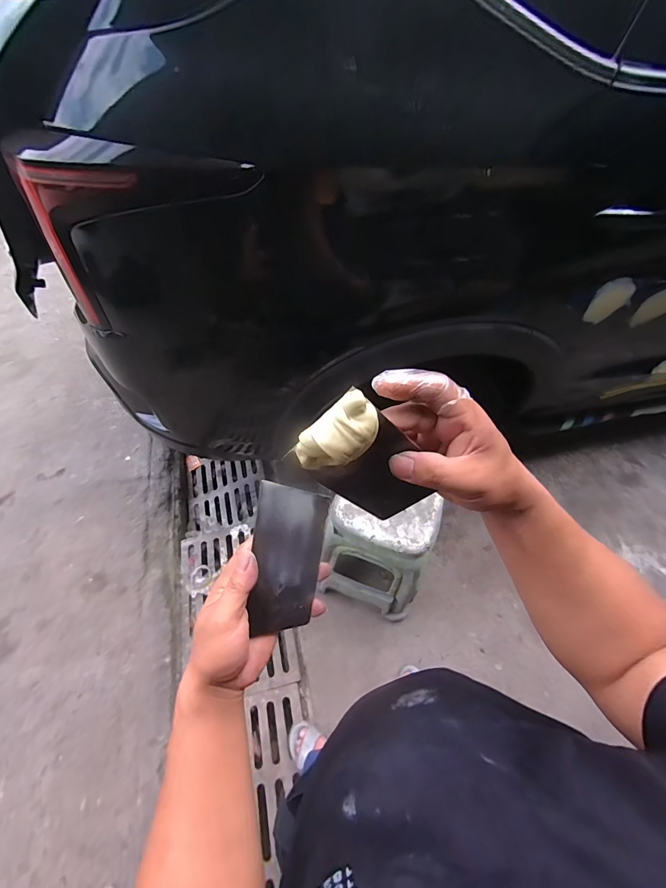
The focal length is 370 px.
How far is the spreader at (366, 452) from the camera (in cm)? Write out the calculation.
Endpoints: (320, 415), (413, 505)
Actual size ~ 9.3 cm
Size in the image = sqrt((413 - 320)**2 + (505 - 415)**2) = 129 px
Distance = focal length * actual size / size in the image = 370 * 9.3 / 129 = 26.7 cm
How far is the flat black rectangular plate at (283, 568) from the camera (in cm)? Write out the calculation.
Endpoints: (295, 488), (274, 635)
Actual size ~ 13.5 cm
Size in the image = sqrt((295 - 274)**2 + (635 - 488)**2) = 148 px
Distance = focal length * actual size / size in the image = 370 * 13.5 / 148 = 33.8 cm
